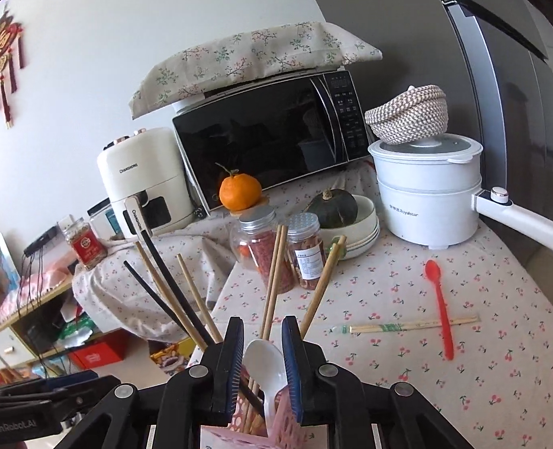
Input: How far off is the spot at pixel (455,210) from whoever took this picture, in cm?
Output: 34.0 cm
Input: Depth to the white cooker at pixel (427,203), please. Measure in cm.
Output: 35.7 cm
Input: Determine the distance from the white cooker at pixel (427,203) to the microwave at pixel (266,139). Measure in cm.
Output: 36.6 cm
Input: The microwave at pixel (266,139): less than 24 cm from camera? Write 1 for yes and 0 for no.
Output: 0
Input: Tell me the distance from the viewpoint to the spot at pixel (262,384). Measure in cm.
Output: 15.5 cm
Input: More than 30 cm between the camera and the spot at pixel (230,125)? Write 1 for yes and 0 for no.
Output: 1
